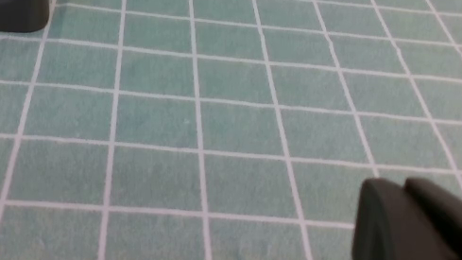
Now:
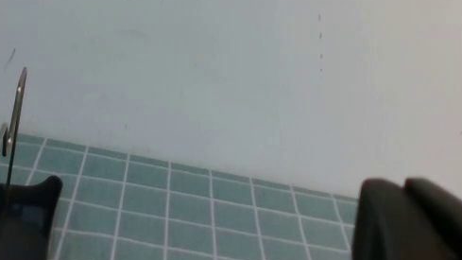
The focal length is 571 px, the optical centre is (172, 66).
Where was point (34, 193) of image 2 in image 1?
out of view
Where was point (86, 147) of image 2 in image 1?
out of view
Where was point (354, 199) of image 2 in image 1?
out of view
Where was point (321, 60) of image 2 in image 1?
out of view
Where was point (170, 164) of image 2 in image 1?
out of view
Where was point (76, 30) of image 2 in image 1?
out of view
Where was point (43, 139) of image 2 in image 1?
out of view
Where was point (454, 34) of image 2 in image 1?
out of view
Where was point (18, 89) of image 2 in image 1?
out of view
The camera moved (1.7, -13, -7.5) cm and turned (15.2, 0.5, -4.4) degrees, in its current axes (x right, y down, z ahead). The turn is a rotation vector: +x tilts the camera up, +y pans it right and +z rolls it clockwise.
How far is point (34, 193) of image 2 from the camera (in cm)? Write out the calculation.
In image 1: out of view, so can't triangulate
Depth by eye ≈ 53.9 cm
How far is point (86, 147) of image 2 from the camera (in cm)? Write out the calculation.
In image 1: out of view, so can't triangulate
Depth by eye ≈ 64.6 cm
